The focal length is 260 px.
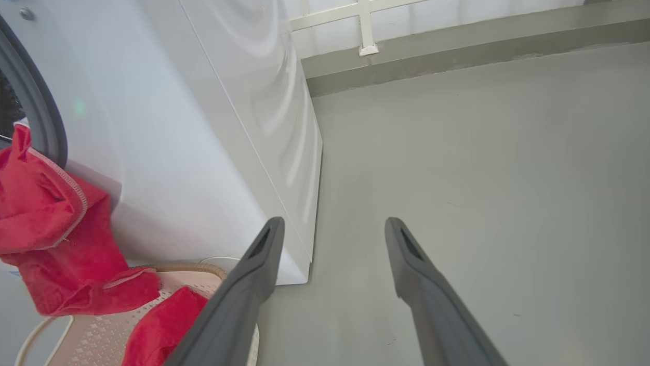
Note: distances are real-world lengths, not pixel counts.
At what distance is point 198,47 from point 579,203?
25.44 inches

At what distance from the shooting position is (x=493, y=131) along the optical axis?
2.159ft

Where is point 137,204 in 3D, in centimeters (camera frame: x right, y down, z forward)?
(-22.5, 2.6, 30.2)

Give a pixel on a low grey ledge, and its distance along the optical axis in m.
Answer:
(462, 54), 0.924 m

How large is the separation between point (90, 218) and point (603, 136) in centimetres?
96.7

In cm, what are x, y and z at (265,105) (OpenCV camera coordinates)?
(-8.3, -10.6, 36.3)

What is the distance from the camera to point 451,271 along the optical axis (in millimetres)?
419

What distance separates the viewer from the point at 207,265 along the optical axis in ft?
1.173

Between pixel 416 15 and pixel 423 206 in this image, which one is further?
pixel 416 15

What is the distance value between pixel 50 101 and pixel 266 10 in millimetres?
325

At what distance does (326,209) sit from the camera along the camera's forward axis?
0.589 meters

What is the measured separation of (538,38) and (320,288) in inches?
43.18

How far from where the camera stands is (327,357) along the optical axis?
362mm

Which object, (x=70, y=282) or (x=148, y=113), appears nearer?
(x=148, y=113)

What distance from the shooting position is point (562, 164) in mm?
532

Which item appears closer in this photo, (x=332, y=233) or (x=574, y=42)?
(x=332, y=233)

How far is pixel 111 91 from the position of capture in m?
0.210

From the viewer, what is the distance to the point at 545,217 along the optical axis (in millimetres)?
453
